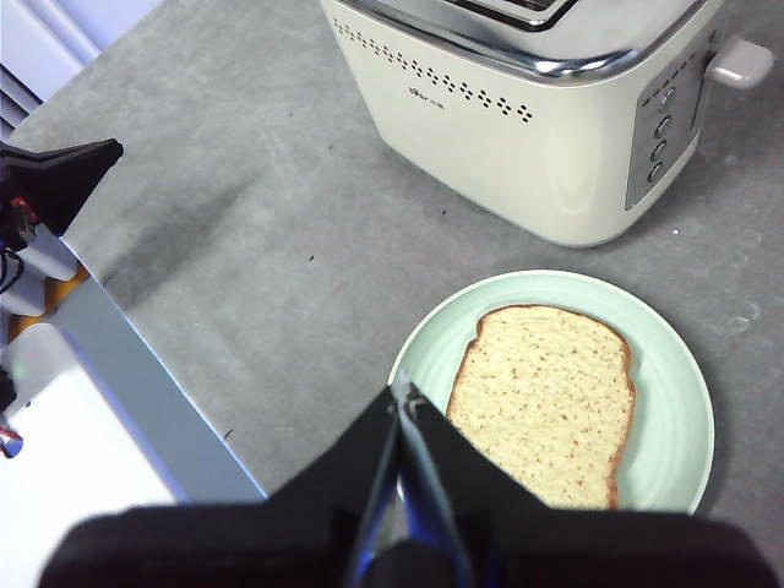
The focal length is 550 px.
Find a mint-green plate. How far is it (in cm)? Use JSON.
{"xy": [668, 456], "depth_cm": 33.4}
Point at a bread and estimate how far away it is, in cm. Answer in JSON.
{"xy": [543, 388], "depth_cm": 35.5}
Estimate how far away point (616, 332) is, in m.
0.360
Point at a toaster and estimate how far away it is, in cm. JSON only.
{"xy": [556, 110], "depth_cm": 28.6}
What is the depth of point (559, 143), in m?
0.307
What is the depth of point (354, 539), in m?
0.071
